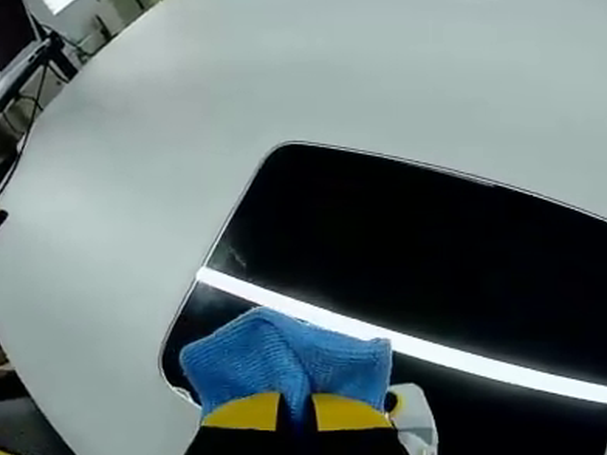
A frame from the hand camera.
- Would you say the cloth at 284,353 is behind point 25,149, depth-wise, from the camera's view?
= no
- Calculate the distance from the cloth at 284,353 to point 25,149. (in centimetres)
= 58.6
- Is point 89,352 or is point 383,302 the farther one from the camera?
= point 89,352
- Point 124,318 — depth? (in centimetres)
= 17.7
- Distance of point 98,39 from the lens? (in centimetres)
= 319.4
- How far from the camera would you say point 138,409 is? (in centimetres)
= 14.4
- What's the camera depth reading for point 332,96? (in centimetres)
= 23.3
